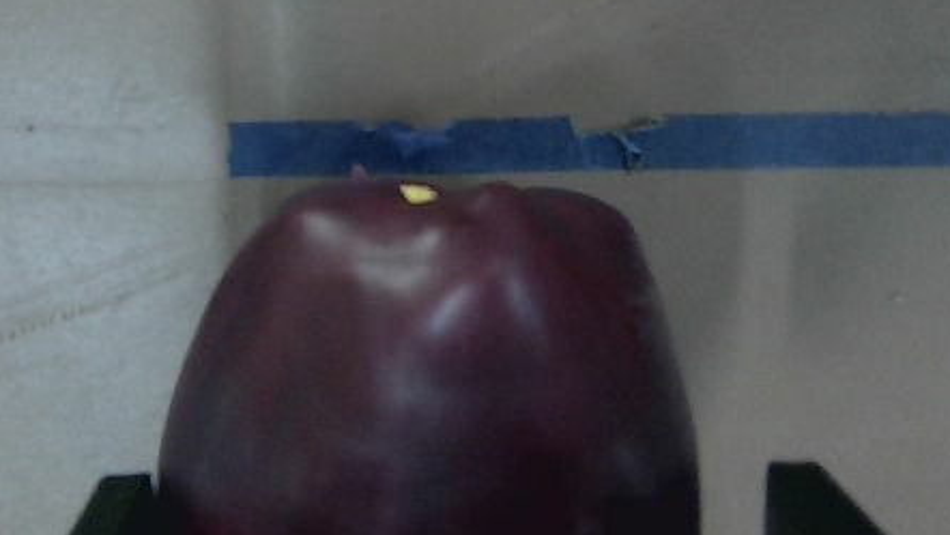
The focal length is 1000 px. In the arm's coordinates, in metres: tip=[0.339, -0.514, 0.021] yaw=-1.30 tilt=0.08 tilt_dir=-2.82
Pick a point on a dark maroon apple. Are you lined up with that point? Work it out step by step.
Dark maroon apple: pixel (430, 445)
Spot straight below the gripper: (454, 488)
Gap right in the image ≈ -0.005 m
Gap up in the image ≈ 0.017 m
Image right, in the arm's axes = (cos(yaw), sin(yaw)) = (cos(-1.30), sin(-1.30)) = (0.267, -0.964)
Image up, in the arm's axes = (-sin(yaw), cos(yaw)) = (0.964, 0.267)
Move = gap right · image right + gap up · image up = -0.005 · (0.267, -0.964) + 0.017 · (0.964, 0.267) = (0.015, 0.009) m
Goal = tip + move = (0.339, -0.514) + (0.015, 0.009) = (0.354, -0.505) m
Distance to move = √(0.015² + 0.009²) = 0.017 m
Lined up (within 0.02 m)? 0.017 < 0.02, so yes
